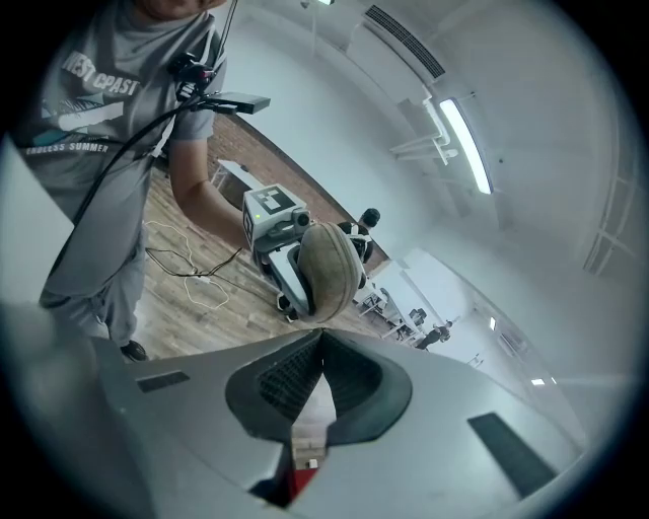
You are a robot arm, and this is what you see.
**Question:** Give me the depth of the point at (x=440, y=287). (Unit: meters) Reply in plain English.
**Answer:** In this image, the depth of the point at (x=440, y=287) is roughly 4.404 m.

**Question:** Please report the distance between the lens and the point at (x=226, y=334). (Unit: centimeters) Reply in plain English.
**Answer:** The distance between the lens and the point at (x=226, y=334) is 128.0 cm.

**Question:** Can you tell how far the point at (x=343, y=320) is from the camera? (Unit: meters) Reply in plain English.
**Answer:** The point at (x=343, y=320) is at a depth of 3.160 m.

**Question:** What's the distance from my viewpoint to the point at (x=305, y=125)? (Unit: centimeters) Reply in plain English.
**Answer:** From the viewpoint of this photo, the point at (x=305, y=125) is 235.5 cm away.

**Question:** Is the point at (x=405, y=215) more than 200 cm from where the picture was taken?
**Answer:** Yes

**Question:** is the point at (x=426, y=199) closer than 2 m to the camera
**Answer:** No

